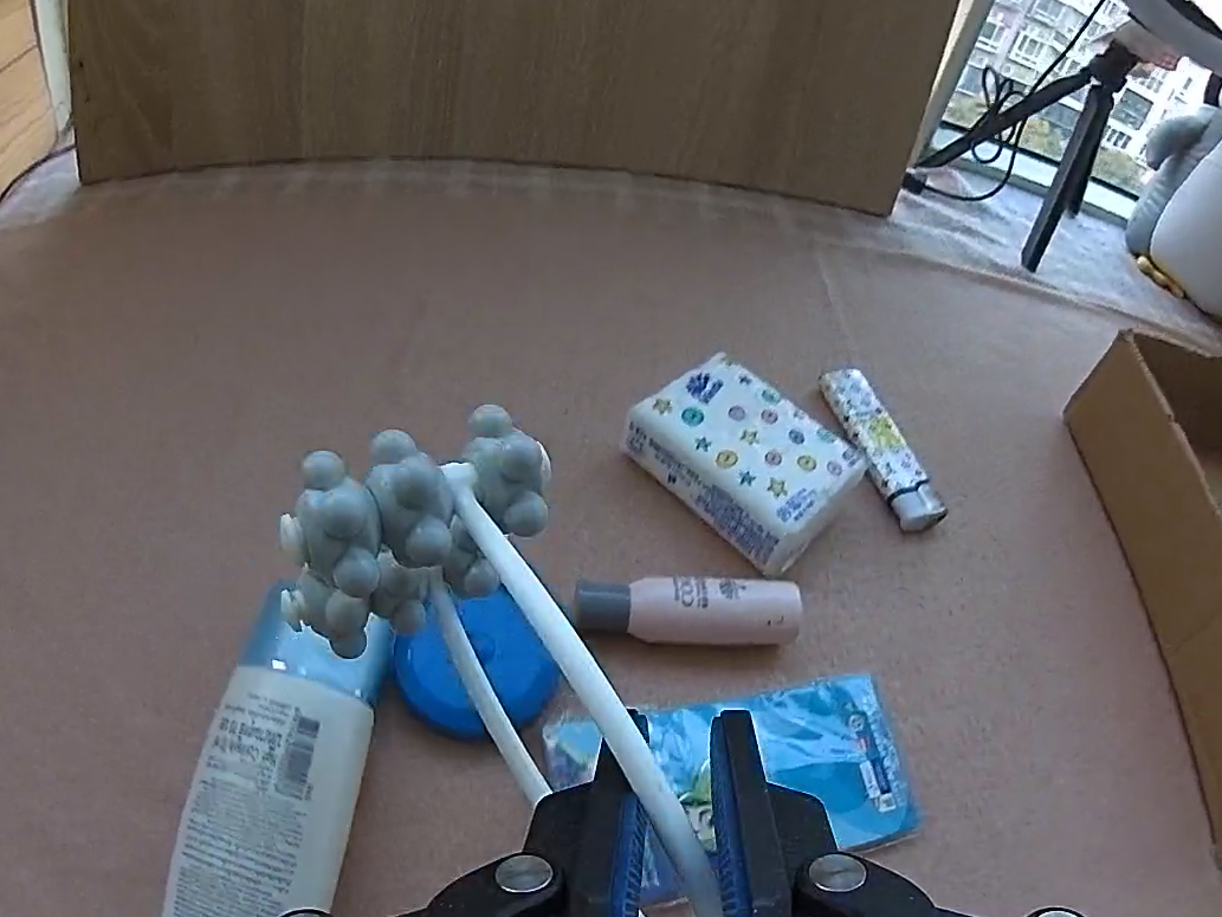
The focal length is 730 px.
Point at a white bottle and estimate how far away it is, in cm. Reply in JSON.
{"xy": [262, 839], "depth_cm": 14.8}
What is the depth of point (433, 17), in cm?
31.2
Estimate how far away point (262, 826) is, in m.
0.150
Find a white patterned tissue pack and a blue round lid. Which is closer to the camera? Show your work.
White patterned tissue pack: at (722, 439), depth ≈ 25.0 cm
Blue round lid: at (525, 673), depth ≈ 20.5 cm
Compare the depths: 20.5 < 25.0
Closer to the camera: blue round lid
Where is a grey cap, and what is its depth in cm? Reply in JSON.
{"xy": [603, 605], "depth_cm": 22.2}
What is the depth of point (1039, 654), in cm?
26.3
